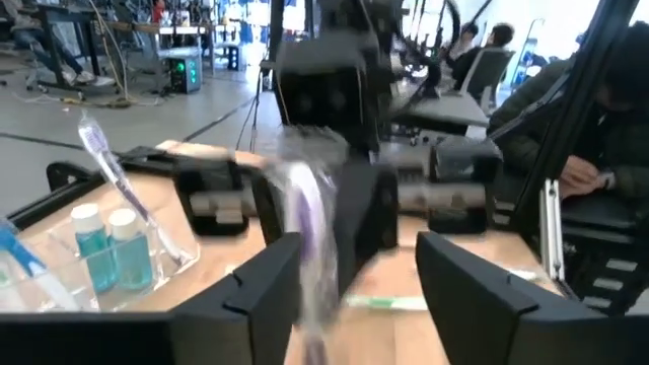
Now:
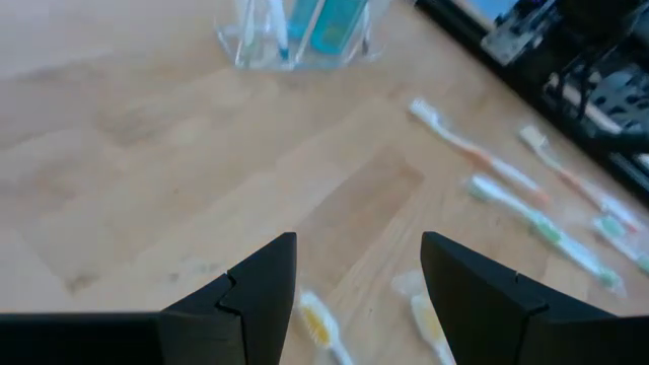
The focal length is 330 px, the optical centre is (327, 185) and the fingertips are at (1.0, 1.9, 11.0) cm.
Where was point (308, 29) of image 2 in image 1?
[108, 280]
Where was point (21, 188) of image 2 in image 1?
out of view
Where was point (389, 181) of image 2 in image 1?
out of view
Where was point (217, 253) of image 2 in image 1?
out of view
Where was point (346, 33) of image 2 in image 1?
[144, 267]
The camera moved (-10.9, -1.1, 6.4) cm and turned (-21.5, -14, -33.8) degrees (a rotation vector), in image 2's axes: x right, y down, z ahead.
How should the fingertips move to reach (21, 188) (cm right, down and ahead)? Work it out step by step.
In image 1: out of view, so can't triangulate
Depth by eye ~ 17.0 cm
Right of the camera ~ -16.0 cm
Down from the camera ~ 0.1 cm
From the fingertips = (right, down, depth) - fingertips = (-16.0, 0.1, 17.0) - (1.0, 1.9, 11.0) = (-17.0, -1.8, 6.0) cm
If I closed now, would that point be between the fingertips? no
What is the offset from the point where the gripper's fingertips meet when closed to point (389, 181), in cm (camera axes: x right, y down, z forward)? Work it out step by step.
In image 1: out of view, so can't triangulate
Depth by eye ~ 28.0 cm
Right of the camera = (x - centre x) * depth / focal length = (389 - 327) * 28.0 / 330 = 5.3 cm
Down from the camera = (y - centre y) * depth / focal length = (181 - 185) * 28.0 / 330 = -0.3 cm
From the fingertips = (right, down, depth) - fingertips = (5.3, -0.3, 28.0) - (1.0, 1.9, 11.0) = (4.3, -2.2, 17.0) cm
If I closed now, would that point be between the fingertips? no
